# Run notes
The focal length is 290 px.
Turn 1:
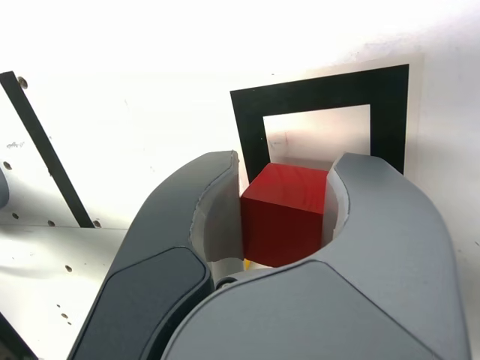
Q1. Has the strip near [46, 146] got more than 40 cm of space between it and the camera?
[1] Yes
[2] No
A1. [2] No

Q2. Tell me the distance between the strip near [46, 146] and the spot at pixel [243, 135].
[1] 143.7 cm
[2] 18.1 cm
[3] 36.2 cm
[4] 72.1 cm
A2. [2] 18.1 cm

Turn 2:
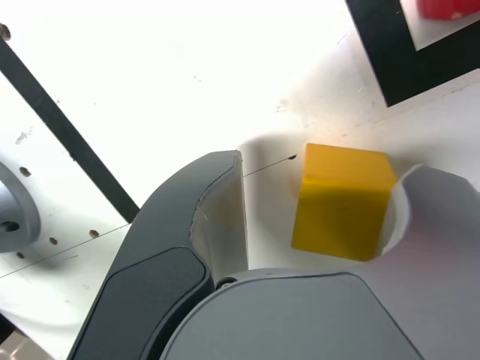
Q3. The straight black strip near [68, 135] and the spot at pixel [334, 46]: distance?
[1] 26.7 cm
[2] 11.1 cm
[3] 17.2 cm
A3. [3] 17.2 cm

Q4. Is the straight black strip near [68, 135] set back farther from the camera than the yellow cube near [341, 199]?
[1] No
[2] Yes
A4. [2] Yes

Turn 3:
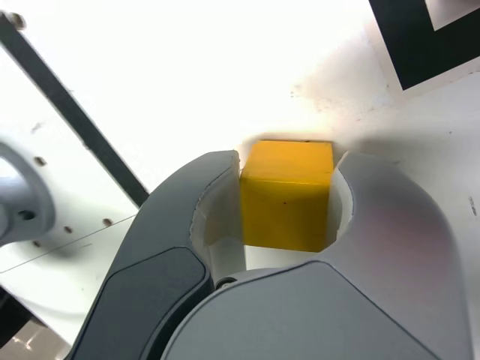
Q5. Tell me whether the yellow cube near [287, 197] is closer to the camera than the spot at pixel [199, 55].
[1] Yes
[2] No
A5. [1] Yes

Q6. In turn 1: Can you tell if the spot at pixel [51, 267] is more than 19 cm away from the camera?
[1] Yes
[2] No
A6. [1] Yes

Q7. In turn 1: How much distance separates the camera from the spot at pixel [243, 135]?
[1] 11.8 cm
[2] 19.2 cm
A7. [2] 19.2 cm

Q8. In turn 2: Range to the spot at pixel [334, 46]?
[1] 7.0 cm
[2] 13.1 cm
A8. [2] 13.1 cm

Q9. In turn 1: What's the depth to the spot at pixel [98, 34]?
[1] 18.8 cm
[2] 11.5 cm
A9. [1] 18.8 cm

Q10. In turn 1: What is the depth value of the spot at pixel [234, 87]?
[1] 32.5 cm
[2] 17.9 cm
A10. [2] 17.9 cm

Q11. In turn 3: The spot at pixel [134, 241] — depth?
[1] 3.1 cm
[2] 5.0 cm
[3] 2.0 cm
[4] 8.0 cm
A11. [4] 8.0 cm

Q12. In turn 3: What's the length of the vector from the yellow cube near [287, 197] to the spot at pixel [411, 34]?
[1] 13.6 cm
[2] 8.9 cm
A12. [2] 8.9 cm

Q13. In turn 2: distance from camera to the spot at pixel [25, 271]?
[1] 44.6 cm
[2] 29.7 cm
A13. [2] 29.7 cm

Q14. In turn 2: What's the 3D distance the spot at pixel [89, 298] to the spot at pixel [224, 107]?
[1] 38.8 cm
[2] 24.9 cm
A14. [2] 24.9 cm

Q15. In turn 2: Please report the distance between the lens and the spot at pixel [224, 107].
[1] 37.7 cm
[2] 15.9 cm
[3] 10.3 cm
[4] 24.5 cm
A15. [2] 15.9 cm

